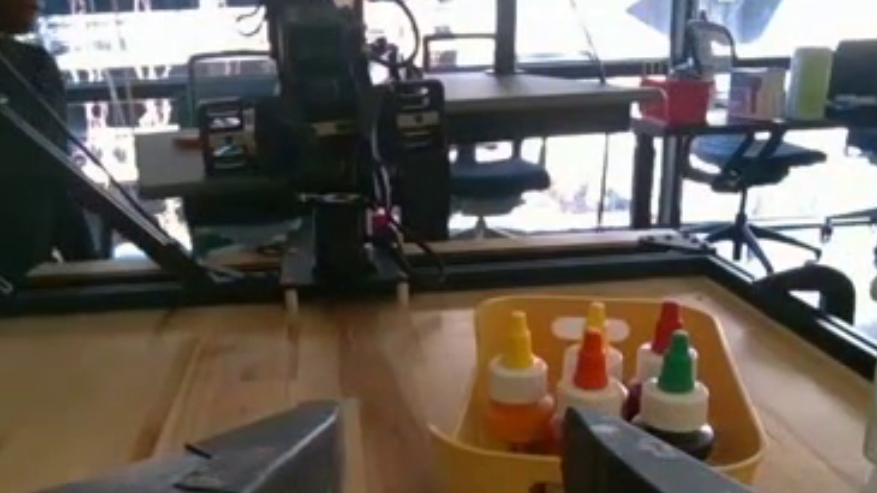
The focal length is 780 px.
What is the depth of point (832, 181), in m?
3.195
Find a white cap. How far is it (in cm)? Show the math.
Pixel: (671, 412)
Edge pixels: (640, 405), (707, 408)
Size in pixels = sqrt((707 - 640)**2 + (408 - 405)**2) = 67 px
True size ~ 2.7 cm
Distance from the camera = focal length * true size / size in pixels = 780 * 2.7 / 67 = 31.4 cm
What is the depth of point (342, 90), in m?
0.579
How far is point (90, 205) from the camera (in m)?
0.715
